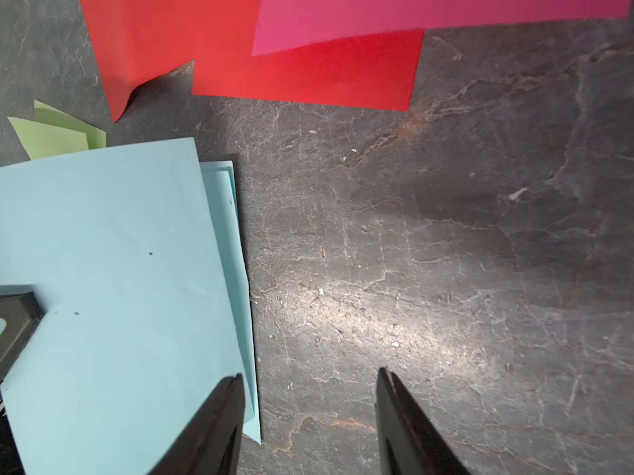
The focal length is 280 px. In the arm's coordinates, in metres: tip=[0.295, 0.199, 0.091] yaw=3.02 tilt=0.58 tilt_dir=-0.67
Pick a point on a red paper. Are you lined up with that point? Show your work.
Red paper: at (149, 37)
Spot straight below the gripper: (374, 310)
Error right in the image ≈ -0.181 m
Error up in the image ≈ 0.173 m
Image right, in the arm's axes = (cos(yaw), sin(yaw)) = (cos(3.02), sin(3.02)) = (-0.993, 0.121)
Image up, in the arm's axes = (-sin(yaw), cos(yaw)) = (-0.121, -0.993)
Move = error right × image right + error up × image up = -0.181 × (-0.993, 0.121) + 0.173 × (-0.121, -0.993) = (0.159, -0.194) m
Target = tip + move = (0.295, 0.199) + (0.159, -0.194) = (0.454, 0.005) m
Distance to move = √(0.159² + (-0.194)²) = 0.251 m
Lined up (within 0.02 m)? 0.251 ≥ 0.02, so no
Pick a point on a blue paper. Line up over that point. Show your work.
Blue paper: at (88, 227)
Spot straight below the gripper: (374, 310)
Error right in the image ≈ -0.168 m
Error up in the image ≈ 0.042 m
Image right, in the arm's axes = (cos(yaw), sin(yaw)) = (cos(3.02), sin(3.02)) = (-0.993, 0.121)
Image up, in the arm's axes = (-sin(yaw), cos(yaw)) = (-0.121, -0.993)
Move = error right × image right + error up × image up = -0.168 × (-0.993, 0.121) + 0.042 × (-0.121, -0.993) = (0.162, -0.062) m
Target = tip + move = (0.295, 0.199) + (0.162, -0.062) = (0.457, 0.137) m
Distance to move = √(0.162² + (-0.062)²) = 0.173 m
Lined up before the move (within 0.02 m)? 0.173 ≥ 0.02, so no
